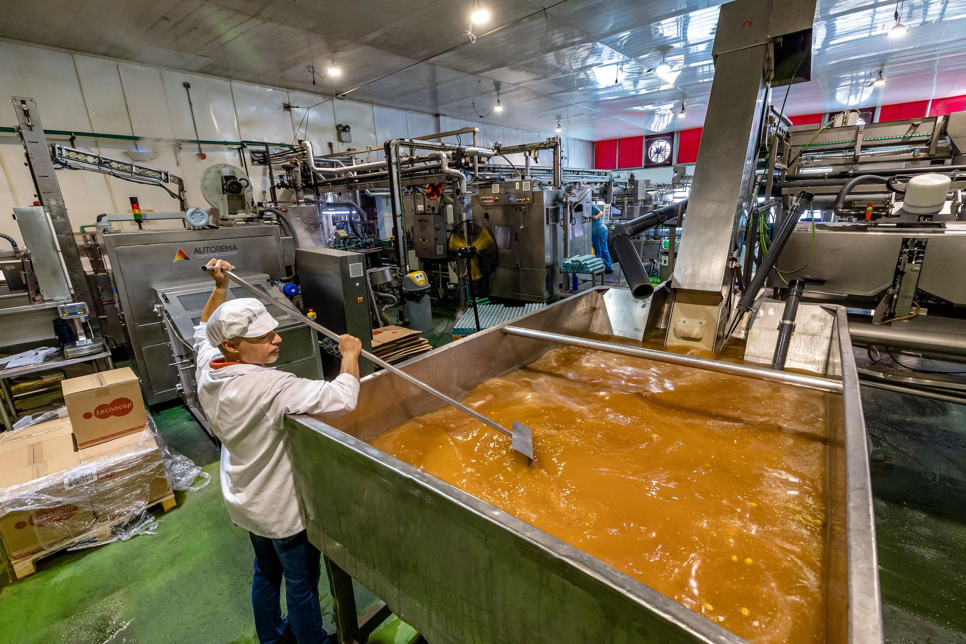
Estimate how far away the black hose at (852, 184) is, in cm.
266.8
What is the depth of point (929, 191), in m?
2.29
